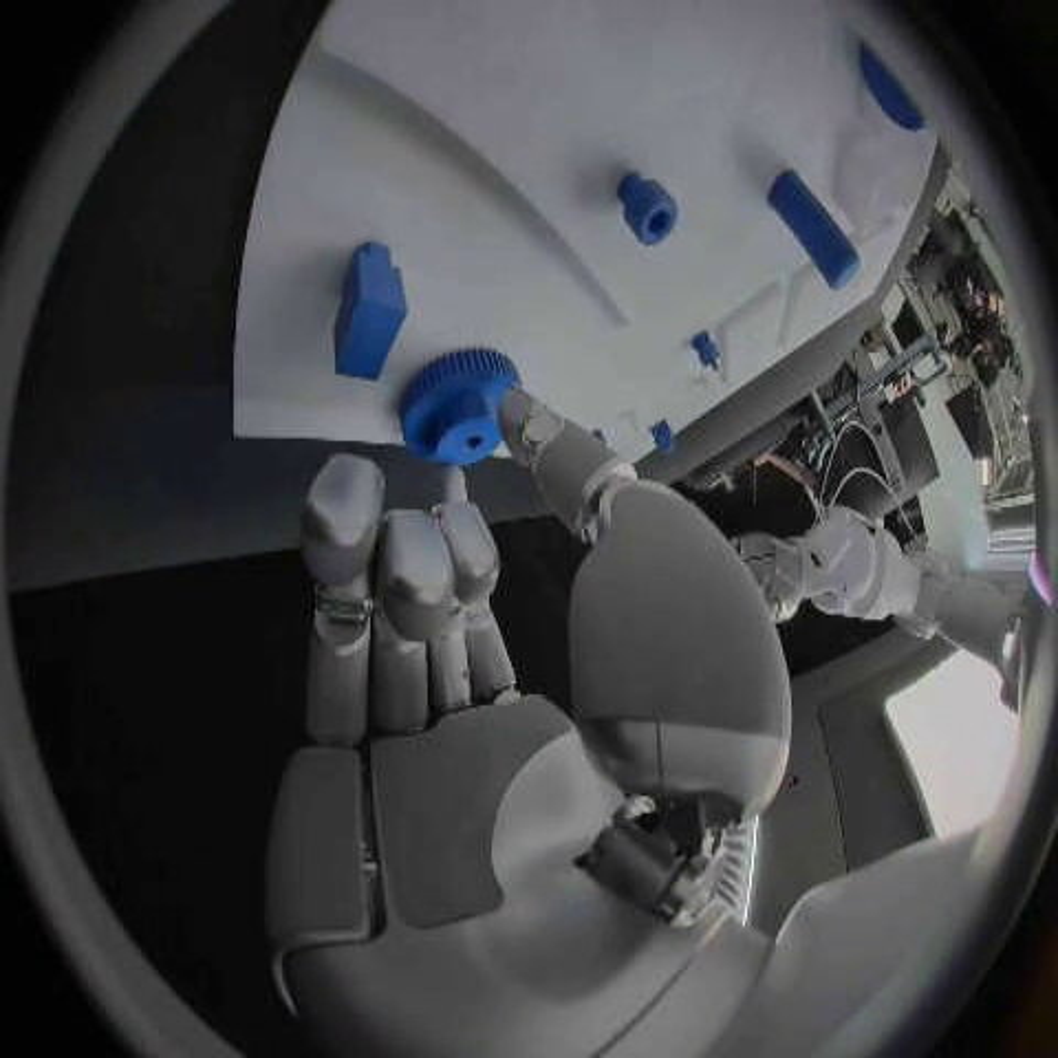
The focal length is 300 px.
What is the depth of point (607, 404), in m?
0.203
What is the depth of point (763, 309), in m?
0.138
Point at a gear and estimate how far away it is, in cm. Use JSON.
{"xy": [459, 408], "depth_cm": 11.8}
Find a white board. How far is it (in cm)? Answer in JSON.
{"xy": [662, 351], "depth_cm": 16.5}
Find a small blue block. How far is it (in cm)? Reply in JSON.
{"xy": [366, 311], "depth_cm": 5.6}
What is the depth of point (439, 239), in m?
0.070
